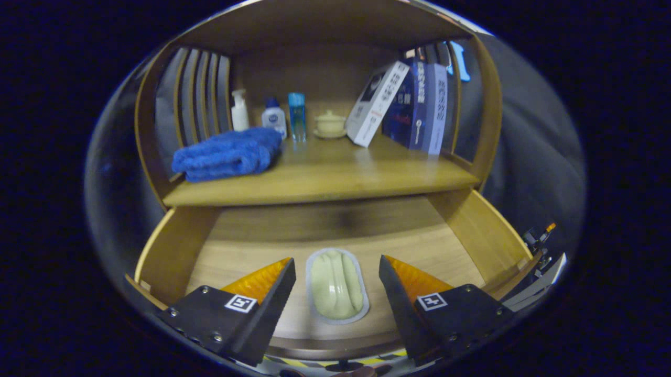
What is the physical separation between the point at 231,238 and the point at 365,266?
0.243 m

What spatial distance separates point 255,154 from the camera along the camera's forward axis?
0.212 metres

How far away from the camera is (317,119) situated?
0.373m

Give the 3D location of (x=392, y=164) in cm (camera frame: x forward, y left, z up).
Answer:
(27.1, -8.9, 5.9)

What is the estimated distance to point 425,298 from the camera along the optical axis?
0.215ft

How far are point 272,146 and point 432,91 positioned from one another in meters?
0.340

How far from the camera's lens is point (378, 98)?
289 mm

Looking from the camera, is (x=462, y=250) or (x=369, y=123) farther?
(x=369, y=123)

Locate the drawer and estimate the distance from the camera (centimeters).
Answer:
[335, 245], 26.4 centimeters

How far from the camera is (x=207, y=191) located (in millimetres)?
191

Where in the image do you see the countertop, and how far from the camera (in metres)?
[325, 178], 0.223 metres

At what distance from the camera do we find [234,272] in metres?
0.203

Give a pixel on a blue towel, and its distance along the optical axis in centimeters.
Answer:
(225, 154), 19.7 centimeters

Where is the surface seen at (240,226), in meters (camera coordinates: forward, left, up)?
(0.297, 0.194, -0.070)

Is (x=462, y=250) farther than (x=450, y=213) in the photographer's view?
No

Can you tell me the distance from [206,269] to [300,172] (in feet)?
0.815

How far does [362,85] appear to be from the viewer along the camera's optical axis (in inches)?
15.94

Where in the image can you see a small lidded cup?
[330, 124]

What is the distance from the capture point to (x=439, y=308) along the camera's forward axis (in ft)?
0.176

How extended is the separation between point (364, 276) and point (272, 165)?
0.246m

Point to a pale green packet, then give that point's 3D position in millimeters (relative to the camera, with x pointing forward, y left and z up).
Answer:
[336,285], at (183, 3, -125)

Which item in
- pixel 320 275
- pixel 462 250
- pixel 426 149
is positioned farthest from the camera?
pixel 426 149
